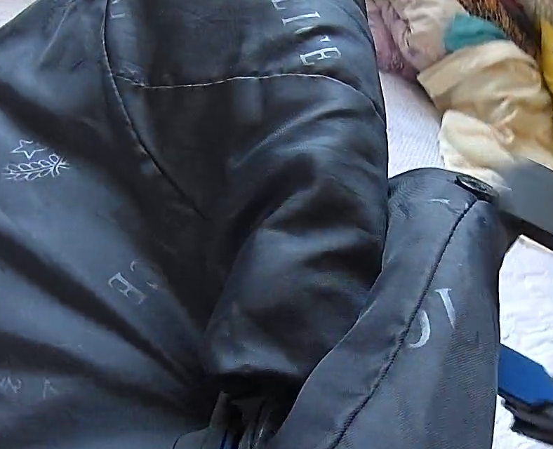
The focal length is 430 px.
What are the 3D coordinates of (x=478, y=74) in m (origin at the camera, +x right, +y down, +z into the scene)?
(0.298, -0.238, 0.581)

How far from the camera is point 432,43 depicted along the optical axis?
1.937 feet

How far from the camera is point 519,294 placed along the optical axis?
0.434m

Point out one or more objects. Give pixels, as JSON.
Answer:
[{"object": "dark jacket", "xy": [112, 207]}]

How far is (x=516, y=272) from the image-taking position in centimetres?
46.0

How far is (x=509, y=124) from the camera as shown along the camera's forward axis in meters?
0.582

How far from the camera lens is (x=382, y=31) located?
0.655 m

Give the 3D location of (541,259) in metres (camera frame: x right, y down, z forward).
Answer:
(0.356, 0.036, 0.507)

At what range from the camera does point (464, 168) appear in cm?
54.6

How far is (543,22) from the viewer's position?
0.599 meters

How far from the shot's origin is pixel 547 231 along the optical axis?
0.308ft

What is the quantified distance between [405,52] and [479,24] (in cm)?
12.9
